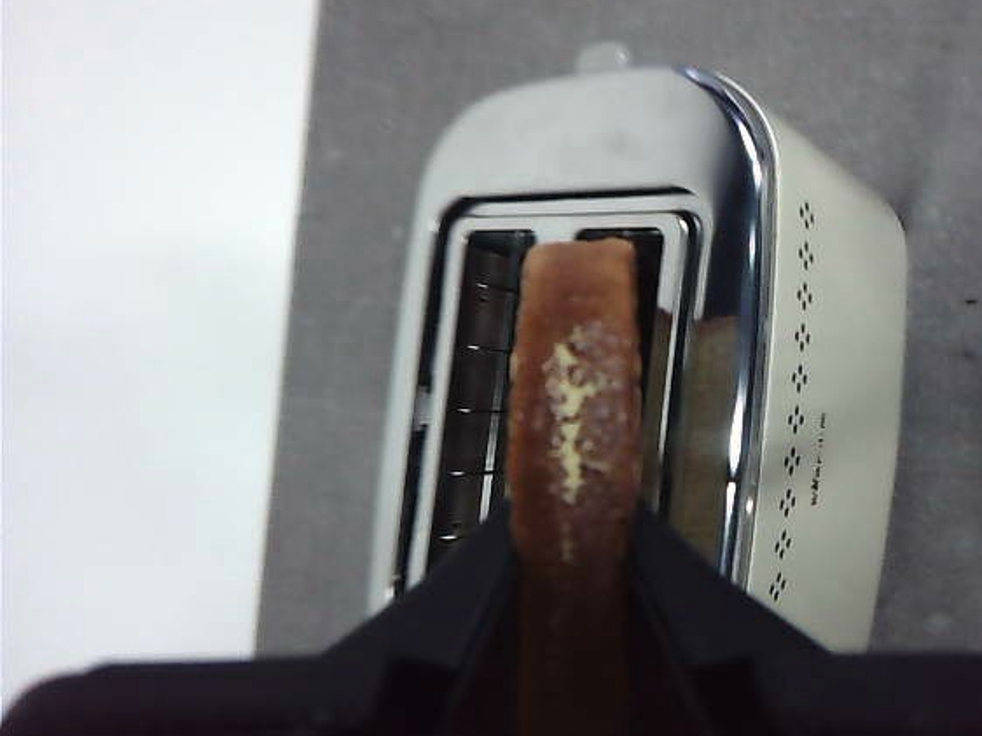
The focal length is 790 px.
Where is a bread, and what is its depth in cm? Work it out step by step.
Position in the image: (572, 464)
Opposite edges: (512, 500), (635, 500)
Size in the image = 635 - 512 = 123 px
True size ≈ 1.6 cm
Distance = focal length * true size / size in the image = 790 * 1.6 / 123 = 10.3 cm
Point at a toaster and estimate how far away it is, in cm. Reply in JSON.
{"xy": [771, 256], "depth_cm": 24.1}
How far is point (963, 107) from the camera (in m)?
0.372
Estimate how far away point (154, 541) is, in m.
0.591
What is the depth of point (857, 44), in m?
0.405
